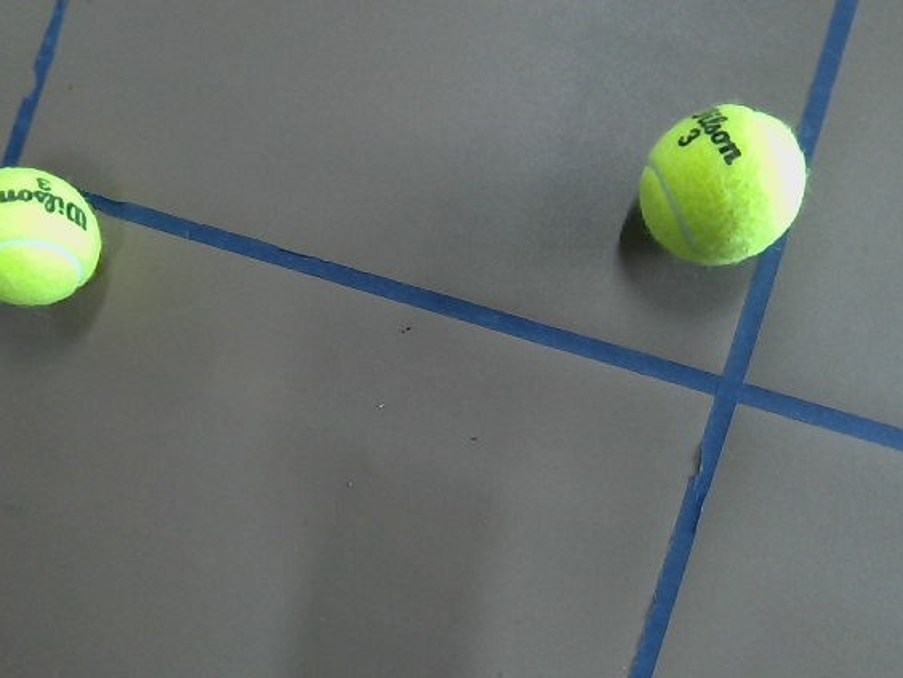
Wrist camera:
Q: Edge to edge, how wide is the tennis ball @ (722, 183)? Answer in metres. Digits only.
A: 0.065
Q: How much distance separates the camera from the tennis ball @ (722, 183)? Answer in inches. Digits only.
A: 11.9
